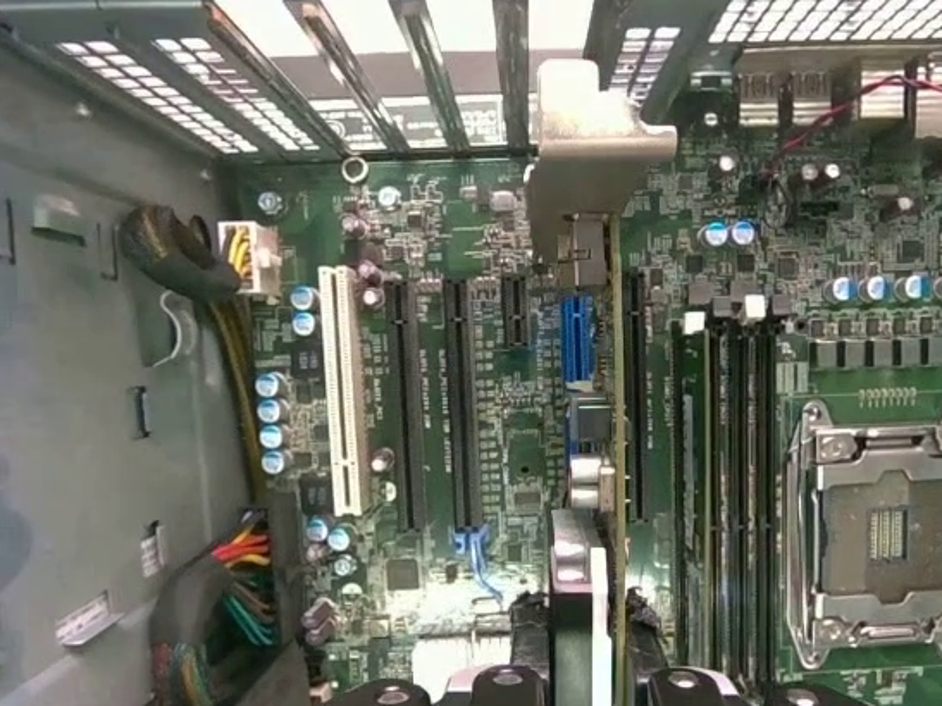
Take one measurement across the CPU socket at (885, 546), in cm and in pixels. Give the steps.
Actual size ≈ 8.3 cm
Opposite edges: (883, 426), (888, 643)
Size in pixels = sqrt((888 - 883)^2 + (643 - 426)^2) = 217 px
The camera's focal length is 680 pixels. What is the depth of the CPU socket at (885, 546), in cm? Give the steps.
Depth = focal length * actual size / size in pixels = 680 * 8.3 / 217 = 26.0 cm
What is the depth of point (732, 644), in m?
0.254
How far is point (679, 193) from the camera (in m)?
0.241
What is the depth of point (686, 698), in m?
0.103
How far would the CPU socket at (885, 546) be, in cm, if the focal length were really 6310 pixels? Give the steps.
Depth = focal length * actual size / size in pixels = 6310 * 8.3 / 217 = 241.4 cm
